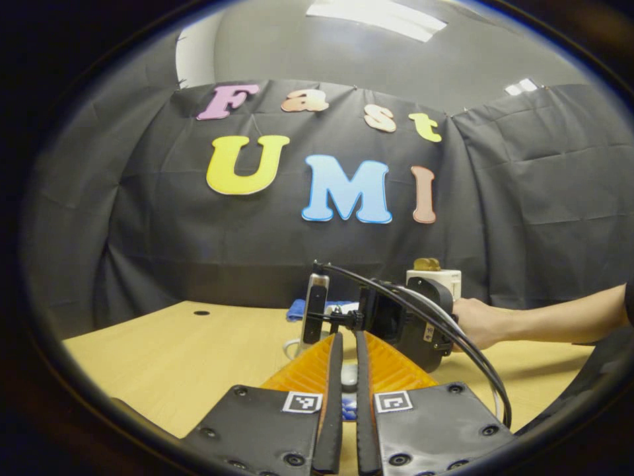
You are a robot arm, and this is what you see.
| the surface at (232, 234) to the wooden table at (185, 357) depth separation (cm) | 47.9 |
